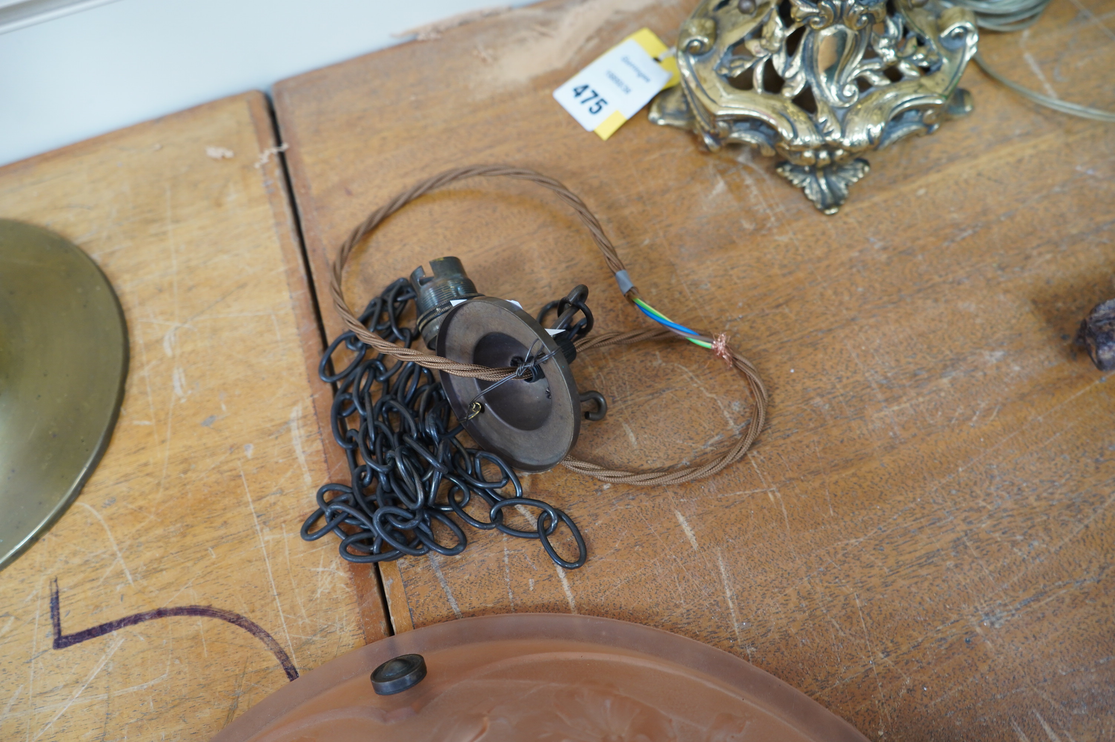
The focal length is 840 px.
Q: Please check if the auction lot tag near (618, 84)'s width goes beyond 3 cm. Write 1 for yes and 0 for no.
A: 1
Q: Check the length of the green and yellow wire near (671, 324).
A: Around 5.7 cm, longest side.
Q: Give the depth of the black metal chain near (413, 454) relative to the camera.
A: 49.5 cm from the camera.
